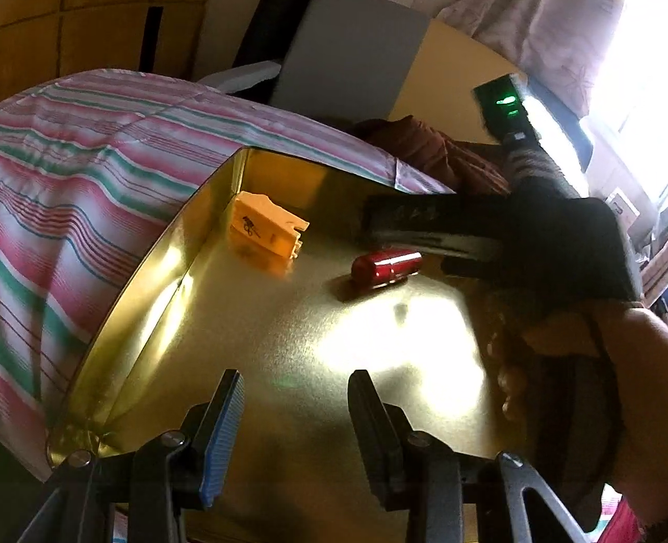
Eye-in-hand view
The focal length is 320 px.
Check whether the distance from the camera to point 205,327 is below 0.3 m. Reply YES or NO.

YES

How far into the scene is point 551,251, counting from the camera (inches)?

I'd say 3.8 in.

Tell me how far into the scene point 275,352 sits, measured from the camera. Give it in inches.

Approximately 7.3 in.

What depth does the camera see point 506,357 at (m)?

0.132 m from the camera.

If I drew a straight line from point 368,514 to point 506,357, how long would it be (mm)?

It comes to 108 mm.

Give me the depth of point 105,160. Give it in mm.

It's about 247 mm away.

